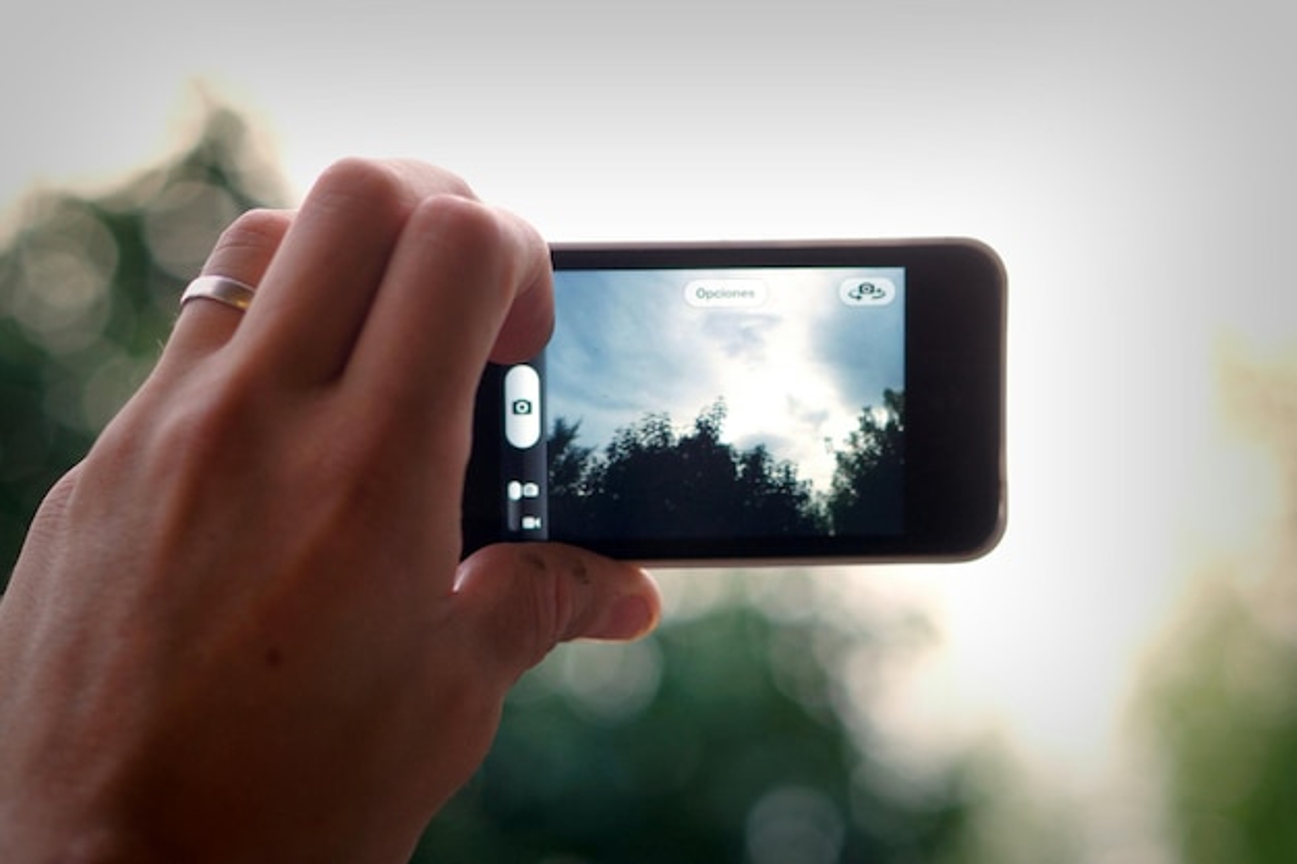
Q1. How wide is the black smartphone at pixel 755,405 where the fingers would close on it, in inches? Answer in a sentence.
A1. It's about 2.3 inches across.

